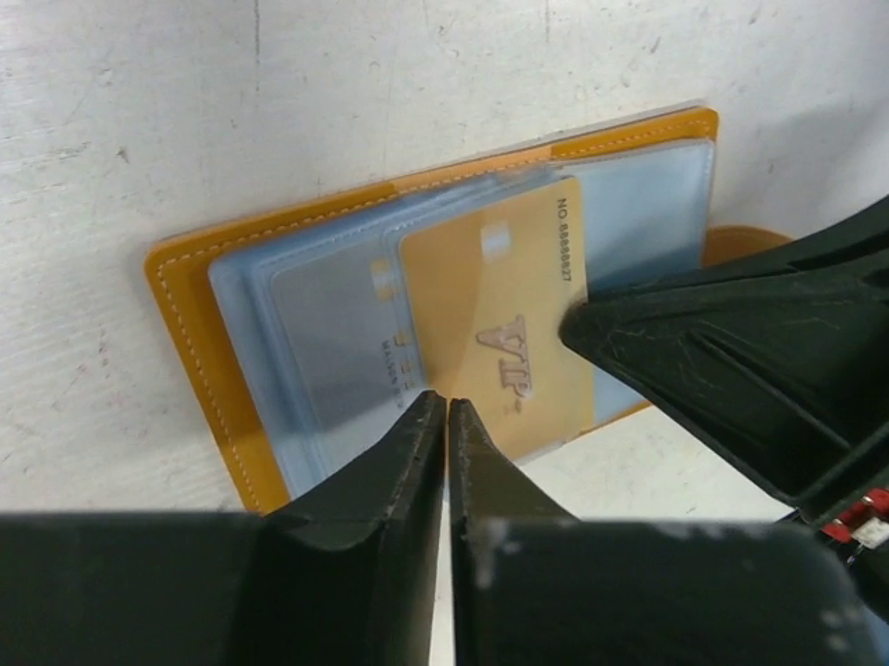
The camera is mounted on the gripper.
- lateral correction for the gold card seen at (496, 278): Right
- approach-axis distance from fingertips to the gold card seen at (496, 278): 3.3 cm
